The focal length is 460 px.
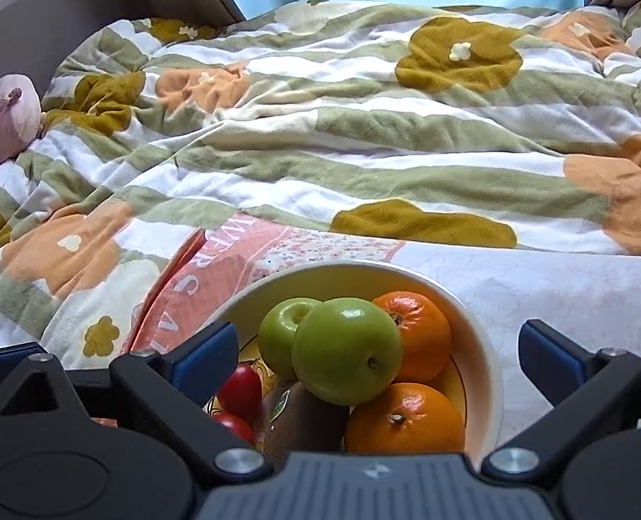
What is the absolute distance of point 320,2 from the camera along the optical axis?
44.74 inches

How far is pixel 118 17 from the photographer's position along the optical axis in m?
1.314

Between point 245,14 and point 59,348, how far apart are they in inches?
51.69

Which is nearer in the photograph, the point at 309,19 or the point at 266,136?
the point at 266,136

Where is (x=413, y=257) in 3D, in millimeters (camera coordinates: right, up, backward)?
(72, 1, -364)

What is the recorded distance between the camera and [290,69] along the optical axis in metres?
0.969

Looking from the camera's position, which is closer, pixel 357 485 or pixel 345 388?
pixel 357 485

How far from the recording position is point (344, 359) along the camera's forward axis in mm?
215

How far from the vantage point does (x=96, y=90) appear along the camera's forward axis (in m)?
1.017

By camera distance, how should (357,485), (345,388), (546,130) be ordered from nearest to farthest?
(357,485) → (345,388) → (546,130)

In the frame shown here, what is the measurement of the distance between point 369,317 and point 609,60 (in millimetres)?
904

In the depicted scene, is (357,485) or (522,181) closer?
(357,485)

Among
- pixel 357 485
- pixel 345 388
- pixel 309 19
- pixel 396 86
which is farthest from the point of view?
pixel 309 19

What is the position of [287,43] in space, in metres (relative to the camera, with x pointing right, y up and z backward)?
(-0.094, 0.546, -1.100)

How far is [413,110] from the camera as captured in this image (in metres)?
0.770

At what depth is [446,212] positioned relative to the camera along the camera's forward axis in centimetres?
62.4

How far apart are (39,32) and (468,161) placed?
1.218m

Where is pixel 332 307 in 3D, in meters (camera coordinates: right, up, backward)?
(0.005, -0.023, -0.228)

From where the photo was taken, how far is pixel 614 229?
523 mm

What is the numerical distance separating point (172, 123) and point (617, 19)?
1.098 m

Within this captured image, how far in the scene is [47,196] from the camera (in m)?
0.814

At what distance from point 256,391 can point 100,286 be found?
52.0 centimetres

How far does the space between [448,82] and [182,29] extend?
3.077 ft
